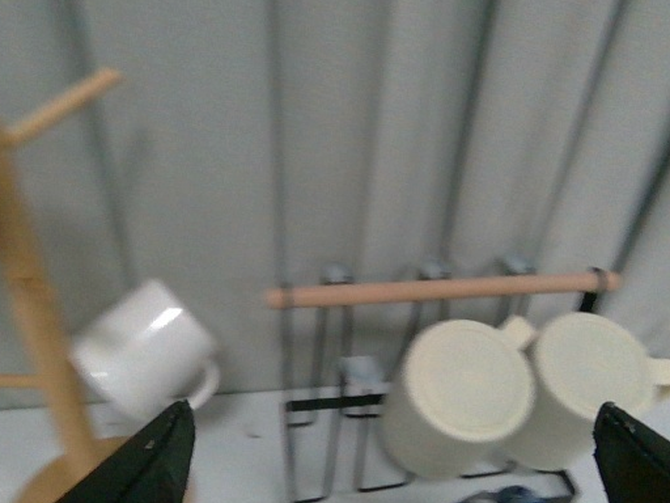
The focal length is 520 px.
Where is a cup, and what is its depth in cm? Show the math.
Position in the image: (145, 350)
Endpoints: (109, 400), (194, 319)
Span in the image = √((194 - 109)² + (400 - 319)²) = 117 px
Actual span ≈ 6.7 cm
Distance = focal length × actual span / span in the image = 520 × 6.7 / 117 = 29.8 cm
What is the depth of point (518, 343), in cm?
32.0
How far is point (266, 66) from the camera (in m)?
0.30
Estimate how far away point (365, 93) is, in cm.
32.7
